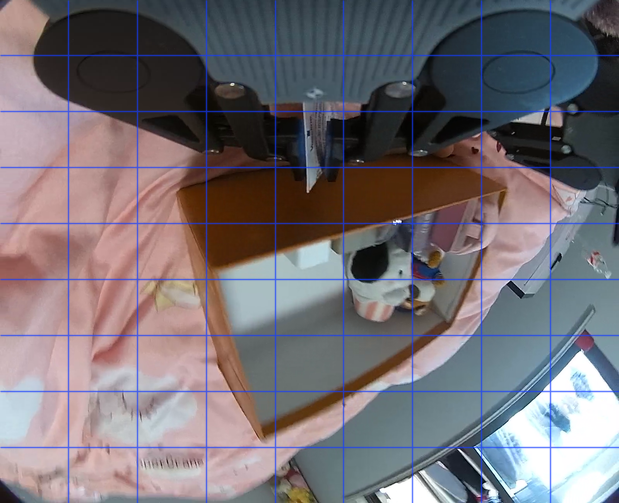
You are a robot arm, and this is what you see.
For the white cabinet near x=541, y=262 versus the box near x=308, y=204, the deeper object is the white cabinet.
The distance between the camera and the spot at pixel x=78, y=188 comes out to 119 mm.
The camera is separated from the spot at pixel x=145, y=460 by 400 mm.
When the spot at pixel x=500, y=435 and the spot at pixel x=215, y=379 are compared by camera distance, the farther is the spot at pixel x=500, y=435.
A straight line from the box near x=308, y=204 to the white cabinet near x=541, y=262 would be 828 mm long.
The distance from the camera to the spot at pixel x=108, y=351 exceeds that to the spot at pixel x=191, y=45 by 184 mm.
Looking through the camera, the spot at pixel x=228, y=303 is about 277 mm away.
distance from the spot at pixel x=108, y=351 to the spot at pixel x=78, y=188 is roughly 192 mm
